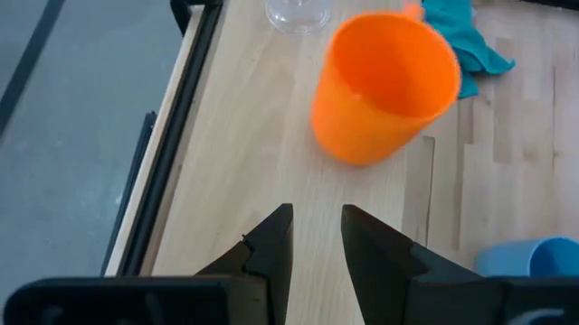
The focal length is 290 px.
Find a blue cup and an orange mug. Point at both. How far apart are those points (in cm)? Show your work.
Blue cup: pixel (545, 256), depth ≈ 34.6 cm
Orange mug: pixel (389, 85), depth ≈ 23.3 cm
Difference in the image plane ≈ 28.5 cm
Depth difference = 34.6 - 23.3 = 11.3 cm
Distance = √(difference in the image plane² + depth difference²) = √(28.5² + 11.3²) = 30.7 cm
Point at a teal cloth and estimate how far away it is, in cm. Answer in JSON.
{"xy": [449, 18], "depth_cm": 42.3}
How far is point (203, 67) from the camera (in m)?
0.43
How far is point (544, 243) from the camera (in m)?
0.33
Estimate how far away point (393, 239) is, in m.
0.07
